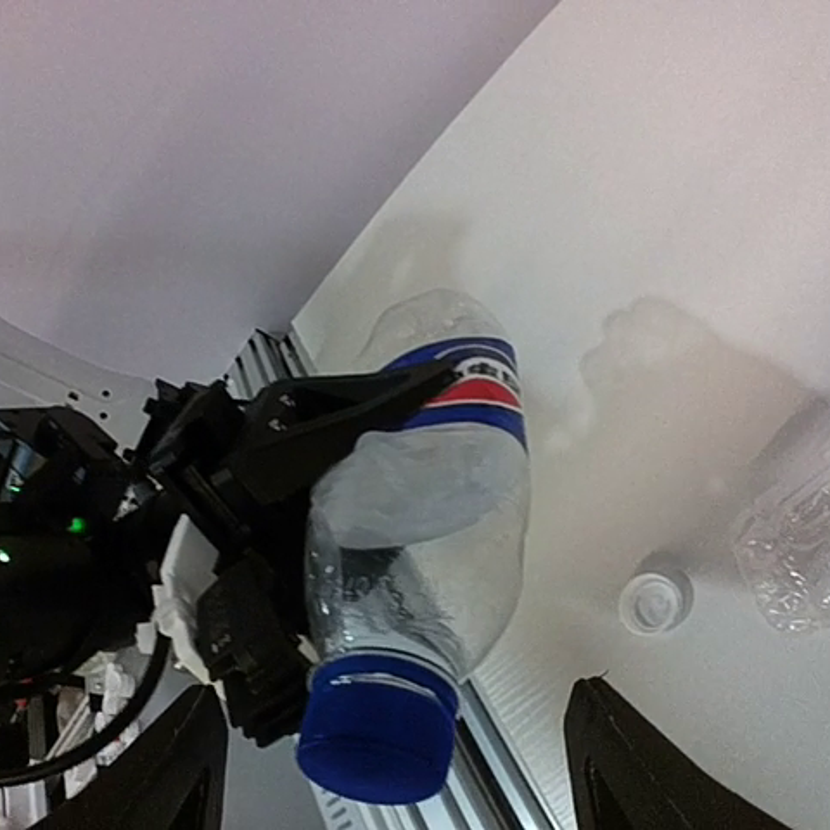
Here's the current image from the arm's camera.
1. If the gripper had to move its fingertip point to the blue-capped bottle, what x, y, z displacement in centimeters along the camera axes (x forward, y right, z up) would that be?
(5.1, 0.6, 2.6)
